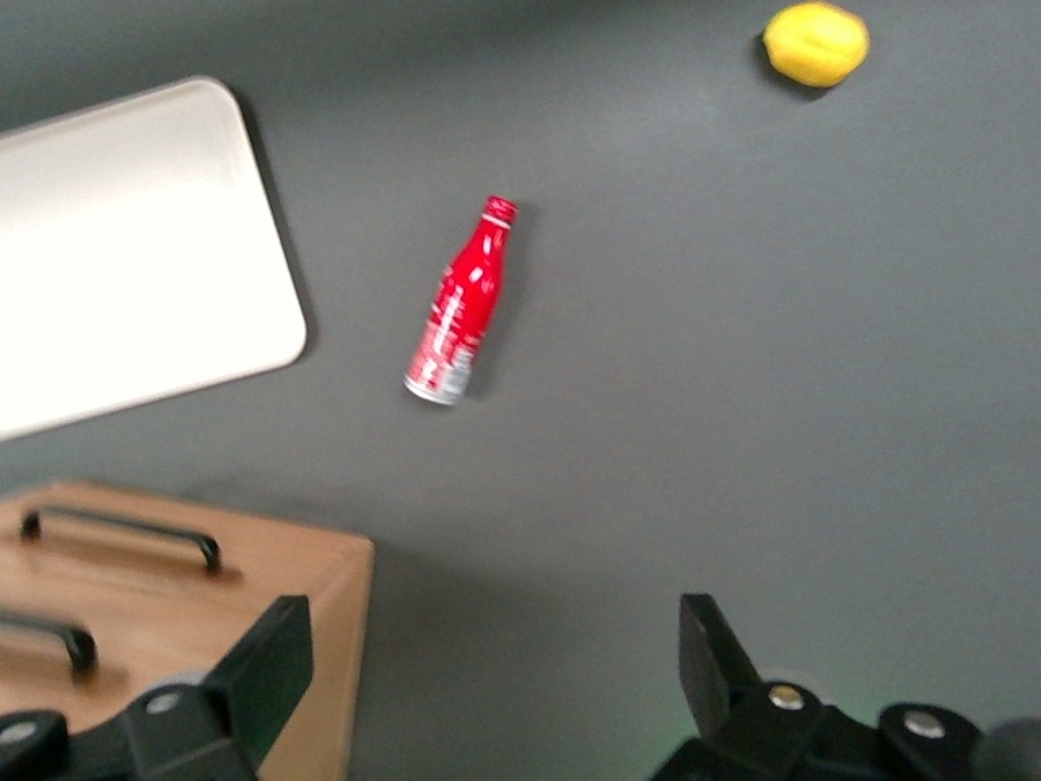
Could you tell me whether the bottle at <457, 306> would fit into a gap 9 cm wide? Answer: yep
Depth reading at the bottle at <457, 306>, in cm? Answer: 53.8 cm
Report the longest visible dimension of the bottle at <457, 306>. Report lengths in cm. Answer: 18.6 cm
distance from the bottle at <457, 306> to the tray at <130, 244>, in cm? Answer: 32.0 cm
